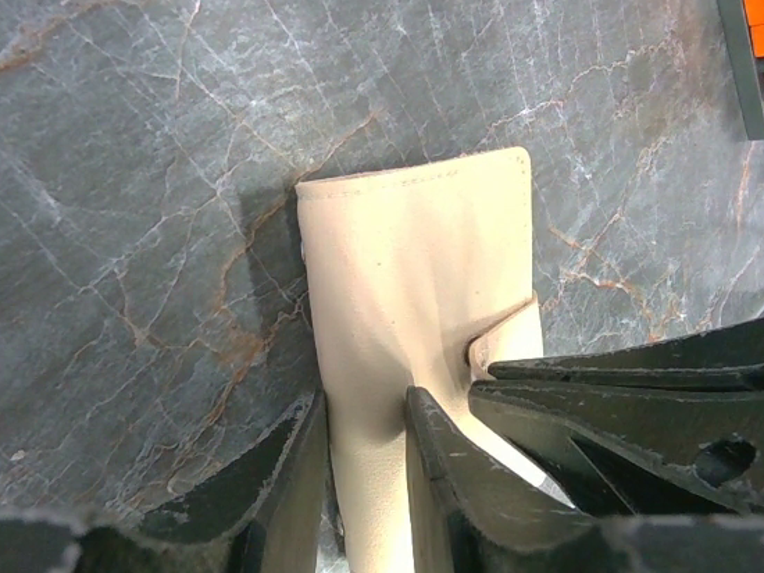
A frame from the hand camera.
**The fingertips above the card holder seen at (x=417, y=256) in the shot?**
no

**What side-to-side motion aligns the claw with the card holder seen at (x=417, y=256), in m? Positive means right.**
+0.014

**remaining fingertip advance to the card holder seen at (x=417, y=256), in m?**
0.024

